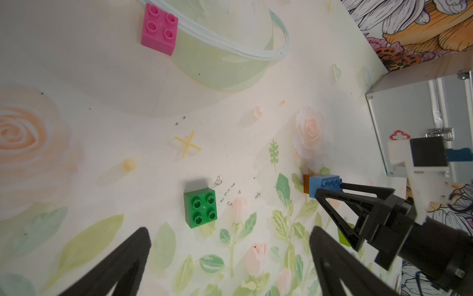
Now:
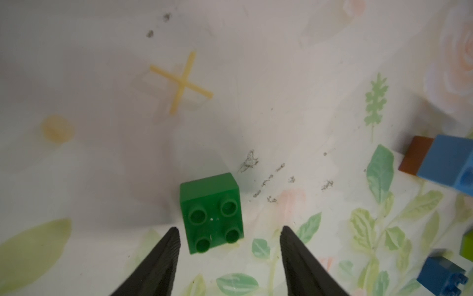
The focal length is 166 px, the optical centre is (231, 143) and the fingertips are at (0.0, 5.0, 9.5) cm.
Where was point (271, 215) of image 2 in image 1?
[230, 213]
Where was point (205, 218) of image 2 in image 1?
[200, 205]
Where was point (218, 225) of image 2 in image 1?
[205, 210]
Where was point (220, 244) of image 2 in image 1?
[206, 222]
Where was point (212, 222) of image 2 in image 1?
[203, 209]
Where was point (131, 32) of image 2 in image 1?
[169, 123]
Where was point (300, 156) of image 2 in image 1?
[242, 179]
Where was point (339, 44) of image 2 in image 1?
[254, 127]
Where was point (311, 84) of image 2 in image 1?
[244, 144]
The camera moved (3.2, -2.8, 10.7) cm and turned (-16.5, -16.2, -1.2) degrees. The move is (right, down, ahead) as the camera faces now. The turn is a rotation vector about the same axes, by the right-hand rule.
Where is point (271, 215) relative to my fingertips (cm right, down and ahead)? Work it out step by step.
Match in image 1: (230, 213)
Lens distortion: small
Corrected for the turn = (230, 213) rotated by (16.5, 16.2, 1.2) degrees = (276, 163)
Shift in y = 163 − 215 = -52 px
Pixels from centre = 163 − 143 = 20 px
Depth = (focal length × move down − pixels from centre × move ahead) ÷ shift = (166 × (-2.8) − 20 × 10.7) ÷ (-52) = (-464.8 − 214) ÷ (-52) = -678.8 ÷ (-52) = 13.1 cm
Right of the camera ≈ 3.2 cm
Down from the camera ≈ 5.3 cm
From the fingertips = (right, down, depth) − fingertips = (3.2, 5.3, 13.1) − (0.0, 5.0, 9.5) = (3.2, 0.3, 3.6) cm
Between the fingers? no
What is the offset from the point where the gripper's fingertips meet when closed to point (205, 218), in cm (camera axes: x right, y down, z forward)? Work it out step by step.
Match in image 1: (200, 205)
Lens distortion: small, but non-square pixels can throw off triangulation
Depth ≈ 8.4 cm
Right of the camera ≈ -1.3 cm
Down from the camera ≈ 3.5 cm
From the fingertips = (right, down, depth) − fingertips = (-1.3, 3.5, 8.4) − (0.0, 5.0, 9.5) = (-1.3, -1.5, -1.1) cm
Between the fingers? no
